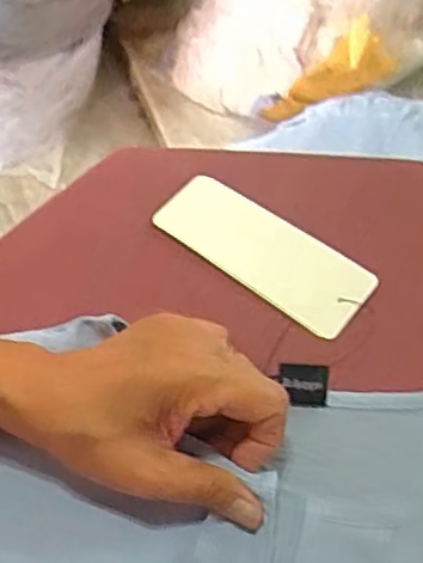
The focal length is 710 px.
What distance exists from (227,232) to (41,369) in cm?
14.5

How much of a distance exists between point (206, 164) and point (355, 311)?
0.420 ft

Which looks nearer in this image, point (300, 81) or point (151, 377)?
point (151, 377)

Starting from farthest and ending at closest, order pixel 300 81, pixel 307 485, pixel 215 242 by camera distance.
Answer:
1. pixel 300 81
2. pixel 215 242
3. pixel 307 485

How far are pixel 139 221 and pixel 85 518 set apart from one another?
0.576 feet

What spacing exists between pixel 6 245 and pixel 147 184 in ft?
0.30

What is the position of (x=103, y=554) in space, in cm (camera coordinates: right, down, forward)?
(-5.0, 12.5, 31.0)

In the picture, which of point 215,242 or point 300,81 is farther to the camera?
point 300,81

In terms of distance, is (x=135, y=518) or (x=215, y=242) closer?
(x=135, y=518)

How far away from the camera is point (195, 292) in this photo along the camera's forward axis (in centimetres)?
39.0

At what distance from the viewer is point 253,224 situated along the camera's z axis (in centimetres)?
41.6

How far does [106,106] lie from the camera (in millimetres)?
1536

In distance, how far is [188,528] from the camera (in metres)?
0.32

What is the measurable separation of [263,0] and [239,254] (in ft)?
3.57

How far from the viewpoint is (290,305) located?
387 millimetres

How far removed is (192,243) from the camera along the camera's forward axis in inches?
16.11

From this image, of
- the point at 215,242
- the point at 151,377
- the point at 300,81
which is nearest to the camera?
the point at 151,377

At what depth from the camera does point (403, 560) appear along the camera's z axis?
0.32 m

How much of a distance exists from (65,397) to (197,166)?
7.37 inches

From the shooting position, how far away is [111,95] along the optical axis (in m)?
1.55

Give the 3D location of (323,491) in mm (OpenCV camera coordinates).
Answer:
(54, 101, 333)

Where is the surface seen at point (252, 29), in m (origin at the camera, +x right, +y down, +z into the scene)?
(0.071, -0.445, 1.406)

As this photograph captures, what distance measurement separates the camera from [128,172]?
442mm
